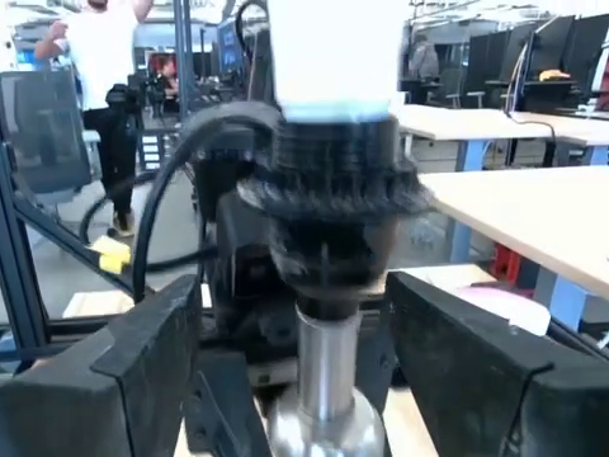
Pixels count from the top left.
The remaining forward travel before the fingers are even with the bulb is 17 mm.
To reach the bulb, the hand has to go right.
